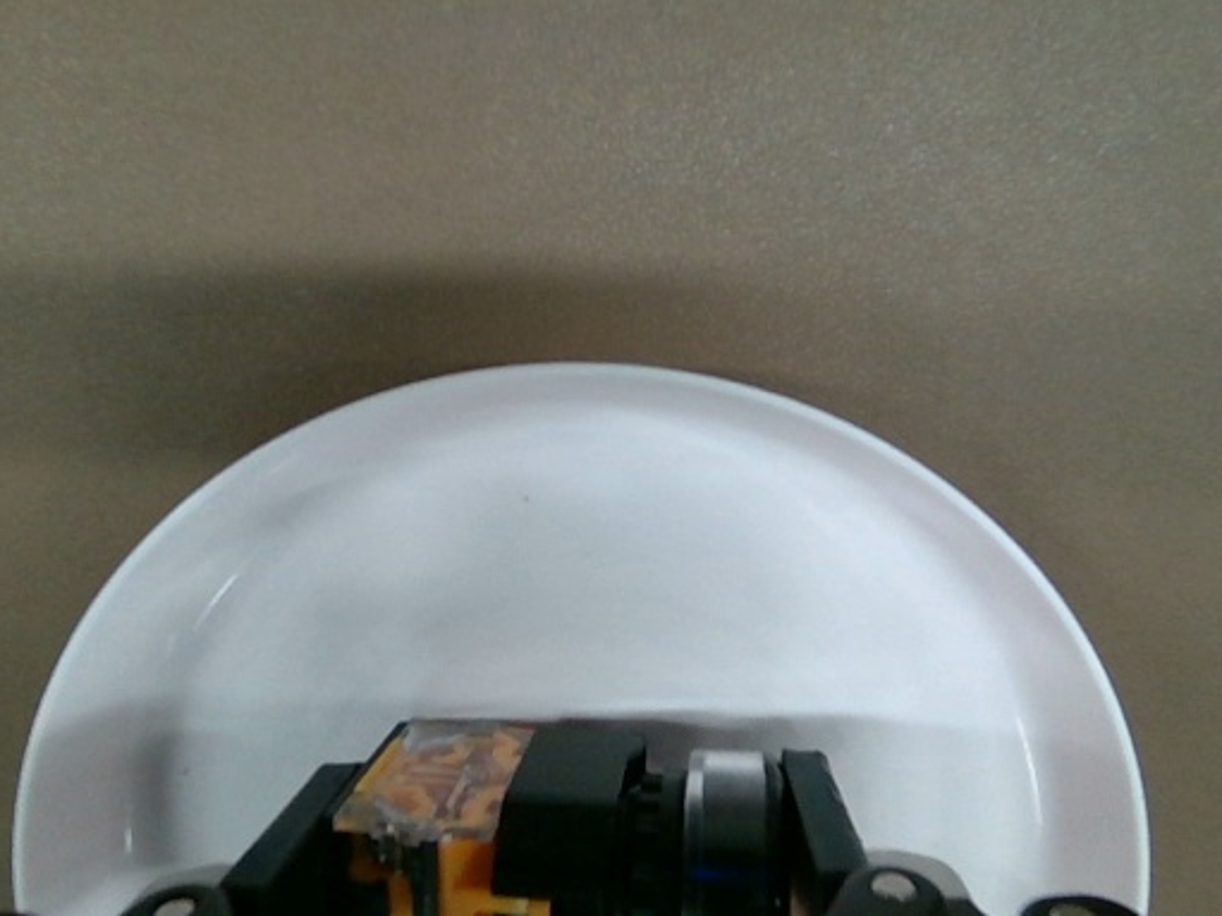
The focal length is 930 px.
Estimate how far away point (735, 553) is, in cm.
15.1
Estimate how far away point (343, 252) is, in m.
0.15
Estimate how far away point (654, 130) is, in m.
0.14
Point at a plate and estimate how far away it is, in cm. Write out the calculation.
Pixel: (685, 556)
Edge pixels: (60, 658), (1083, 635)
Apparent size = √((1083 − 60)² + (658 − 635)²) = 1023 px
Actual size ≈ 15.7 cm
Depth = focal length × actual size / apparent size = 930 × 15.7 / 1023 = 14.3 cm
